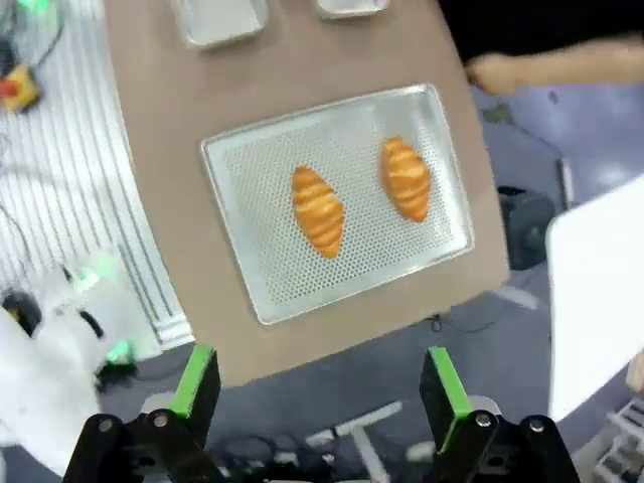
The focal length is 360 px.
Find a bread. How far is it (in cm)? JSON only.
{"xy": [318, 208], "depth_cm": 52.3}
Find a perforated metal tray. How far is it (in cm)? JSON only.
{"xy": [336, 138], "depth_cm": 56.1}
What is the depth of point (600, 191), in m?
1.810
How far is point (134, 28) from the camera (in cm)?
46.5
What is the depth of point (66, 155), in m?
0.588
